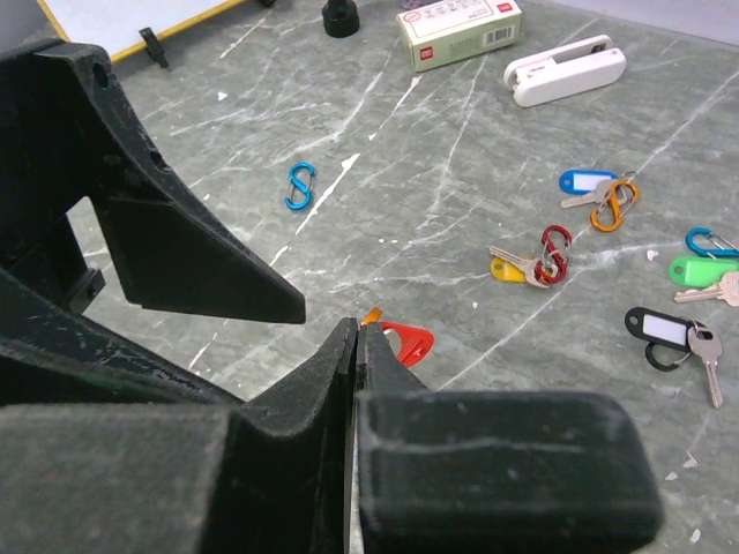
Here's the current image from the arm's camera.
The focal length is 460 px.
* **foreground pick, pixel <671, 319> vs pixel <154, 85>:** pixel <671, 319>
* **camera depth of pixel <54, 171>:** 15.0 cm
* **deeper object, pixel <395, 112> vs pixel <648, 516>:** pixel <395, 112>
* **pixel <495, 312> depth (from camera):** 33.7 cm
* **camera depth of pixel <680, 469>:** 27.6 cm
